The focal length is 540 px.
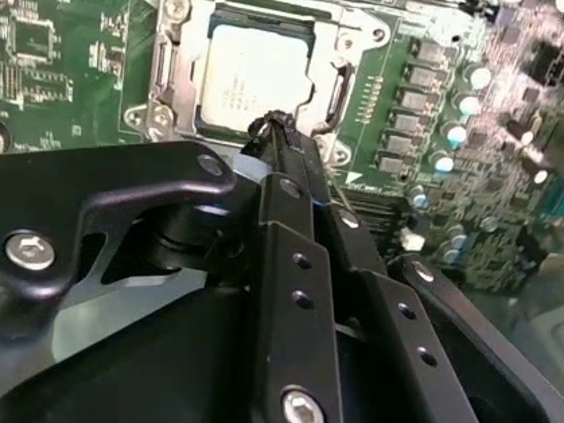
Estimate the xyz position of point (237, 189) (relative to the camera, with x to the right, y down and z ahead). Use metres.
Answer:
(-0.010, -0.005, 0.121)

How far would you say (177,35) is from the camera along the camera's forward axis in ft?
0.697

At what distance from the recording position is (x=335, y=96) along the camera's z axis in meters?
0.227

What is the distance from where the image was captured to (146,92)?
22.7 cm

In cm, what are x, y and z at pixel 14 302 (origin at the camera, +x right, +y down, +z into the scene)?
(-3.5, 1.2, 6.7)

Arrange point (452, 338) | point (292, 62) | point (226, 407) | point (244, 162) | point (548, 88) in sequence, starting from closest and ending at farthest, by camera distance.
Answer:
point (226, 407), point (452, 338), point (244, 162), point (292, 62), point (548, 88)

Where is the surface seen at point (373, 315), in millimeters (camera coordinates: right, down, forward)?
(16, 18, 96)

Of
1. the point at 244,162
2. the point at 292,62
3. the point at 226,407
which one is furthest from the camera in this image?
the point at 292,62

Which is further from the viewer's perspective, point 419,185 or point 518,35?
point 419,185

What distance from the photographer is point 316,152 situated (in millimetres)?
159

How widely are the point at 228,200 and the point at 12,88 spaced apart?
15.9 centimetres

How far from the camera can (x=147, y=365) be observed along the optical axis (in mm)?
70

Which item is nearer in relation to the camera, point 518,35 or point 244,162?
point 244,162

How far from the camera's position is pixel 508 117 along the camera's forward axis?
0.242 meters

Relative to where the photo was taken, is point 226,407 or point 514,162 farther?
point 514,162

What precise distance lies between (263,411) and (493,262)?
0.810 ft

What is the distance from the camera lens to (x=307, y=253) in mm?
100

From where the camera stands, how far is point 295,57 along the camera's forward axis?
215 millimetres

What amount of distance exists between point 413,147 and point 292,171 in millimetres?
121

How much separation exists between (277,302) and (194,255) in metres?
0.036

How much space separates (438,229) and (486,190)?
30 mm

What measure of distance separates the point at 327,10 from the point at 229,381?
17.4 cm

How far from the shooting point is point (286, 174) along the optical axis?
0.456 feet
